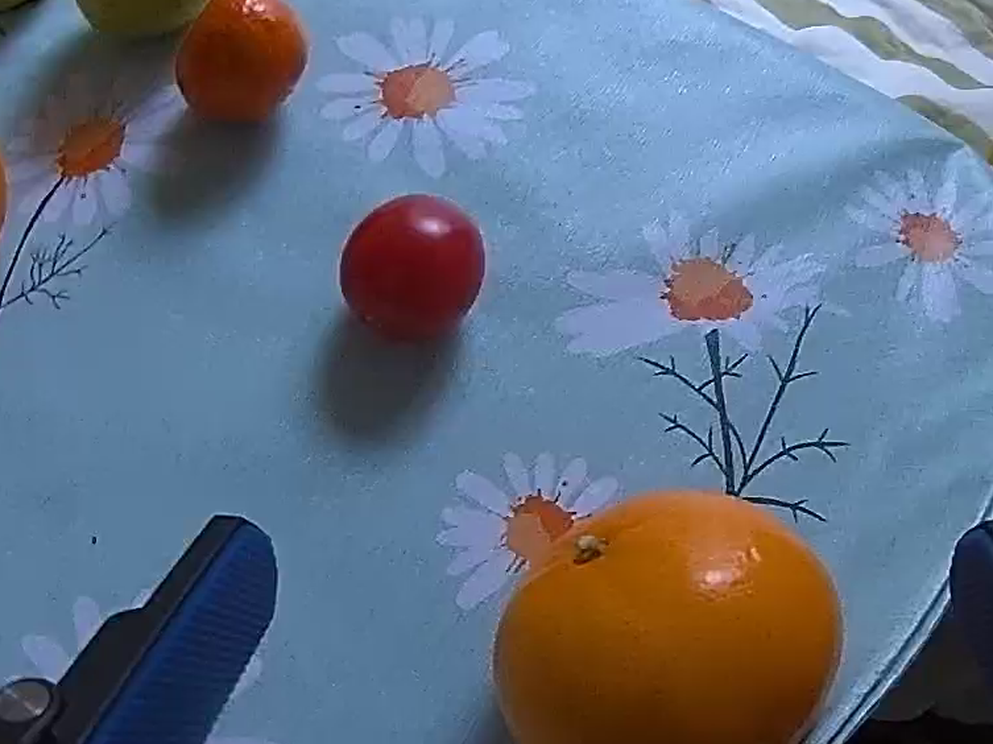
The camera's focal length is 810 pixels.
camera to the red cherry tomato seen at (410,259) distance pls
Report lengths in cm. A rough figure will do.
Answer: 17 cm
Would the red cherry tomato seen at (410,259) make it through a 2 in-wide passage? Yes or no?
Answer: Yes
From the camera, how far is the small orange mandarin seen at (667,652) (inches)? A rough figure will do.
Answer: 4 in
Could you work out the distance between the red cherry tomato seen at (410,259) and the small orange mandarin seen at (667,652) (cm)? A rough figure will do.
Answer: 10 cm
